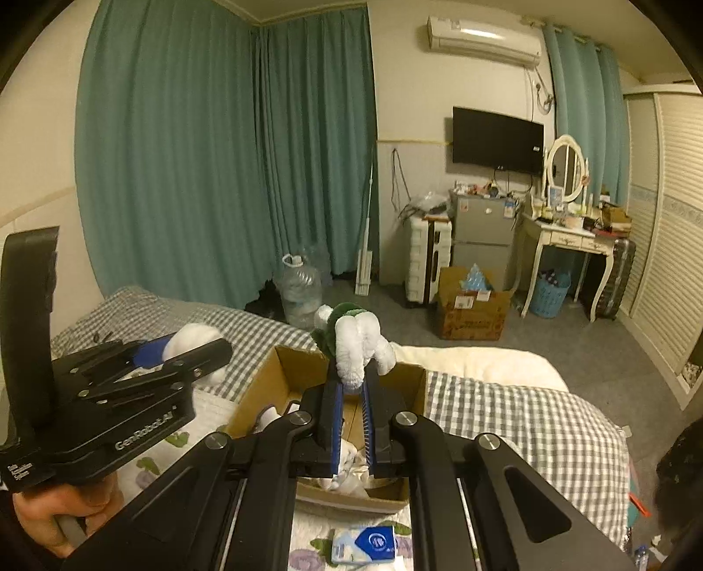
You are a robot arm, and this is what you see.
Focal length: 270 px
Q1. I'm trying to figure out how much farther back the dressing table at column 571, row 245 is than the surface at column 160, row 462. Any idea (centimeters)? No need to be exact. Write numbers in words. Write unknown for anything that's not in the picture.
A1. one hundred seven centimetres

